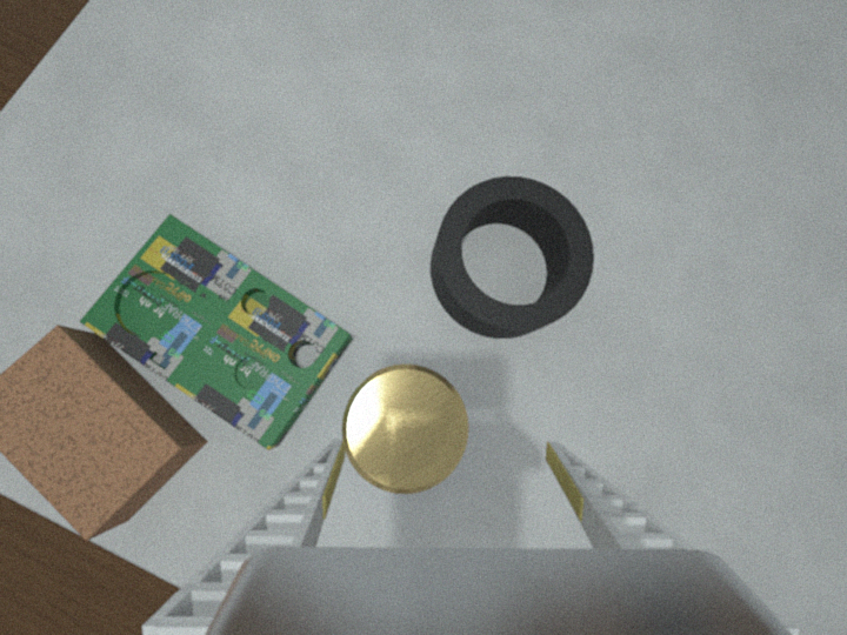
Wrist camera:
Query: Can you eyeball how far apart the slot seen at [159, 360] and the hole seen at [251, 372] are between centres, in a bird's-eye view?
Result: 6 cm
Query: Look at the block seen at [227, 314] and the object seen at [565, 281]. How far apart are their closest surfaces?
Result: 7 cm
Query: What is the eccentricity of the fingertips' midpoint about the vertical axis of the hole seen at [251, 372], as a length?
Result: 11 cm
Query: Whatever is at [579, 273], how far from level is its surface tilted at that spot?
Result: 0°
